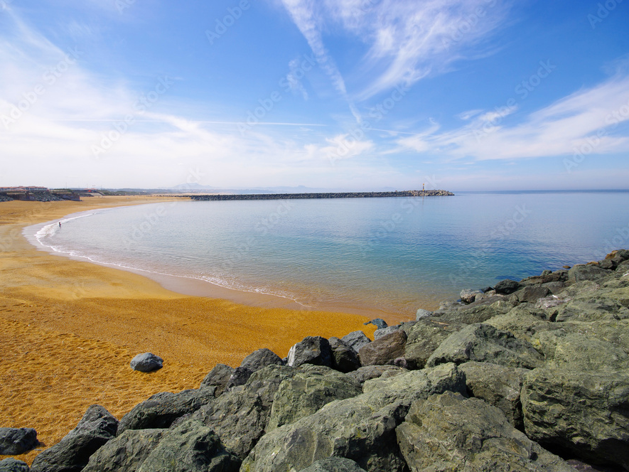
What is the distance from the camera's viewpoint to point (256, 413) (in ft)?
15.8

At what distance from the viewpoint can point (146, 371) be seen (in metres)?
8.49

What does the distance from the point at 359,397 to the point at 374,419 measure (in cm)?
67

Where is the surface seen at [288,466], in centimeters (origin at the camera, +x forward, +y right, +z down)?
(338, -27, 245)

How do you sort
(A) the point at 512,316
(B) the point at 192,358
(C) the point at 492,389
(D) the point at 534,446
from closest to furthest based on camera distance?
(D) the point at 534,446 < (C) the point at 492,389 < (A) the point at 512,316 < (B) the point at 192,358

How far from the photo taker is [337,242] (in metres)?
30.5

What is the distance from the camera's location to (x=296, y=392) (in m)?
4.70

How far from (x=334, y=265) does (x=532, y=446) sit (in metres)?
18.1

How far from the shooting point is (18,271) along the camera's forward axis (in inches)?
722

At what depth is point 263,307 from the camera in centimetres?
1418

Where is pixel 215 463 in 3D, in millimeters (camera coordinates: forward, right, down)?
(3693, -1139, 2628)

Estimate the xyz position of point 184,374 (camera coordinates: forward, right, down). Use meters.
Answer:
(8.41, -3.41, 3.66)

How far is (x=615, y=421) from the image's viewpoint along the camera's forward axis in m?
3.19

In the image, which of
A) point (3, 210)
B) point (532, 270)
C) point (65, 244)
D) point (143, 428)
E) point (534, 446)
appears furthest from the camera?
point (3, 210)

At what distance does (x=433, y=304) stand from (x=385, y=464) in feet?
41.4

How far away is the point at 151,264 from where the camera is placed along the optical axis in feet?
72.4

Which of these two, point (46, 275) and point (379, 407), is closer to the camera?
point (379, 407)

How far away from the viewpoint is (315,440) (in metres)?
3.56

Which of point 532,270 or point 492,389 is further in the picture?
point 532,270

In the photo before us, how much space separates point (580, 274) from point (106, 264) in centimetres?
2723

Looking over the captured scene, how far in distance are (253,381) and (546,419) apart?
4.21 metres

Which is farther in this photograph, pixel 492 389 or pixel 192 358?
pixel 192 358

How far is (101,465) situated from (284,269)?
16384mm
